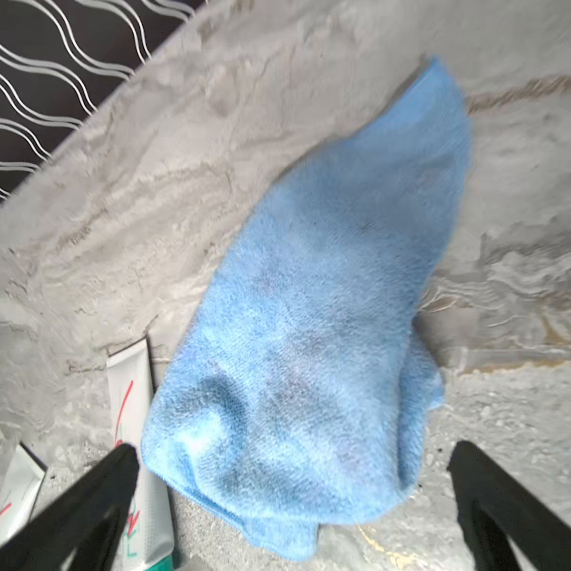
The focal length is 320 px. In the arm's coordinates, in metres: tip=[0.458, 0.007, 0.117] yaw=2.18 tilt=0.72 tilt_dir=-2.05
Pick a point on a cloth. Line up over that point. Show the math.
Cloth: pixel (316, 306)
Going straight down, the gripper lands at: (353, 413)
Error right in the image ~ -0.023 m
Error up in the image ~ 0.050 m
Image right, in the arm's axes = (cos(yaw), sin(yaw)) = (cos(2.18), sin(2.18)) = (-0.572, 0.820)
Image up, in the arm's axes = (-sin(yaw), cos(yaw)) = (-0.820, -0.572)
Move = error right * image right + error up * image up = -0.023 * (-0.572, 0.820) + 0.050 * (-0.820, -0.572) = (-0.028, -0.047) m
New position = tip + move = (0.458, 0.007) + (-0.028, -0.047) = (0.430, -0.040) m
Length of the move = sqrt((-0.028)**2 + (-0.047)**2) = 0.055 m
Lined up before the move (within 0.02 m)? 0.055 >= 0.02, so no
